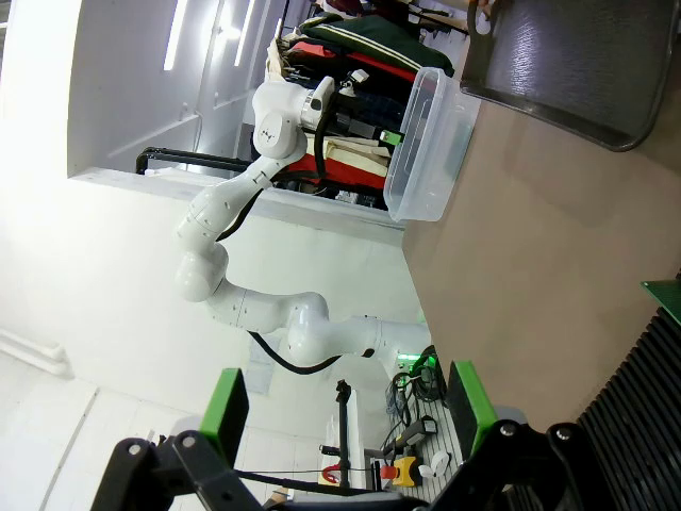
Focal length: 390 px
Looking at this photo, is pixel (x=137, y=338) farther from the camera than pixel (x=378, y=470)? (yes/no)
Yes.
Tell me how far it is between pixel (x=378, y=470) and pixel (x=208, y=111). Answer in feet.
~14.8 feet.
How much is the distance from pixel (x=158, y=143) to pixel (x=137, y=338) (feet)?
~5.7 feet.
In terms of distance to the camera, which is greater: pixel (x=187, y=402) or pixel (x=620, y=334)?
Pixel (x=187, y=402).
distance from camera to pixel (x=94, y=70) (feet)?
~5.7 feet.
Compute the depth of pixel (x=208, y=111) in camera coordinates. Answer in feet.
~14.2 feet.
Please estimate how far pixel (x=187, y=402) lies from pixel (x=620, y=334). Answer in feet.
~10.5 feet.
So how far away from us is pixel (x=158, y=143) in this picture (feet)?
~10.1 feet.
